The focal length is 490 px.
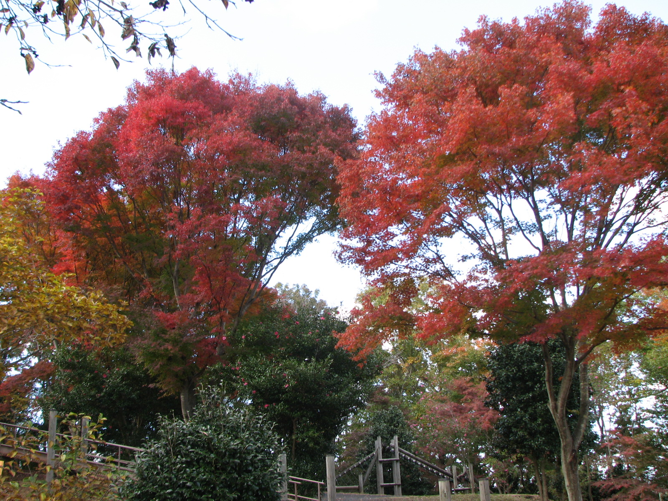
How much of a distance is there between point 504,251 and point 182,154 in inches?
320

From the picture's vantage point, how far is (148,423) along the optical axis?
53.0ft

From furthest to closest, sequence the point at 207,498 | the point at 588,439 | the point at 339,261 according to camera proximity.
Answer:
the point at 588,439
the point at 339,261
the point at 207,498

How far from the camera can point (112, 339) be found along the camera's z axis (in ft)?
25.9

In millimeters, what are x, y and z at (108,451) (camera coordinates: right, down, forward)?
(-6752, 6027, 14734)

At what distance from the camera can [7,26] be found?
297 cm

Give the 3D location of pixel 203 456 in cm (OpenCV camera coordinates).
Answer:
(-163, 258, 616)

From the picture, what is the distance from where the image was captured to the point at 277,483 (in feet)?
21.3

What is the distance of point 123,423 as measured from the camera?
51.4 ft

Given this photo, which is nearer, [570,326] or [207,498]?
[207,498]

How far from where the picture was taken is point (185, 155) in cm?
1244

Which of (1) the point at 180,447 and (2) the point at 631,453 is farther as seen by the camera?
(2) the point at 631,453

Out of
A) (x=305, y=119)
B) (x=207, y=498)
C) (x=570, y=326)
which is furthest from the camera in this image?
(x=305, y=119)

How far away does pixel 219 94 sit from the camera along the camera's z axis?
14.6 meters

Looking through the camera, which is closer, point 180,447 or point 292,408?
point 180,447

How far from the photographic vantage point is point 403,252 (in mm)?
8570

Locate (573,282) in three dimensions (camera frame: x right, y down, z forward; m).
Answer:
(3.46, 0.47, 7.13)

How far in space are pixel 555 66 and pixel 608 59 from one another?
42.3 inches

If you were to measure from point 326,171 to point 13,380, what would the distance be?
1061 centimetres

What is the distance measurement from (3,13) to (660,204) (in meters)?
8.73

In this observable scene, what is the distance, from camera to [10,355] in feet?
51.3

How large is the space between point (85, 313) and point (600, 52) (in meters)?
9.40

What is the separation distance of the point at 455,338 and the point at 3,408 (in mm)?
16746
